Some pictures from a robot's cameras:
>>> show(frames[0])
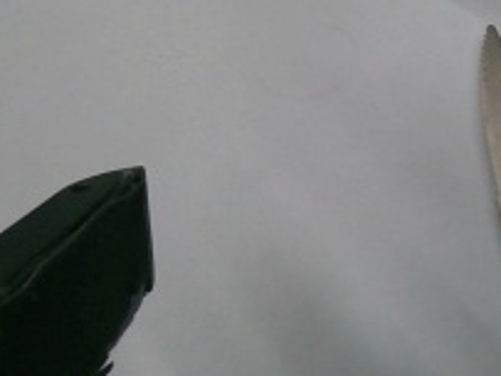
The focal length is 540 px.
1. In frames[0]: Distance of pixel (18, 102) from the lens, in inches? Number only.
8.8
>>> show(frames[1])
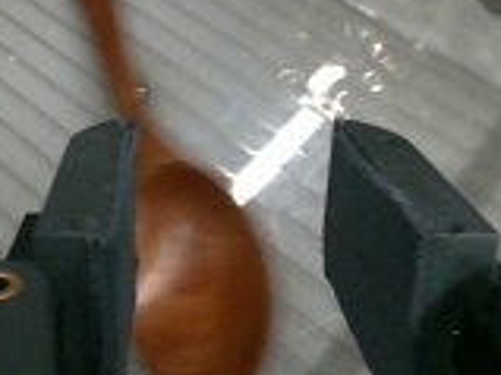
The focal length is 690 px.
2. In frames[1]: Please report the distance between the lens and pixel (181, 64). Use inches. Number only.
8.7
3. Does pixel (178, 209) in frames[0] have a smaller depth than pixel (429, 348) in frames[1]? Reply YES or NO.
NO
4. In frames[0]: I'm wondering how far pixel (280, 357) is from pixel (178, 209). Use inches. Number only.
2.3
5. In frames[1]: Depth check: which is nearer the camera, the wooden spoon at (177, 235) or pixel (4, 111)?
wooden spoon at (177, 235)
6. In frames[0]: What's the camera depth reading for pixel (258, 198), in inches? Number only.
6.7
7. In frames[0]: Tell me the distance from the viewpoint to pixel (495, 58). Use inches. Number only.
6.6
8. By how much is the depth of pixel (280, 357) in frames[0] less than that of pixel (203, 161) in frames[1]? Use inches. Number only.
2.5
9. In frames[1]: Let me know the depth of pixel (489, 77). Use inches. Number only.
8.8
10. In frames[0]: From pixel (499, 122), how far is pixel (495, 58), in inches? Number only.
1.1
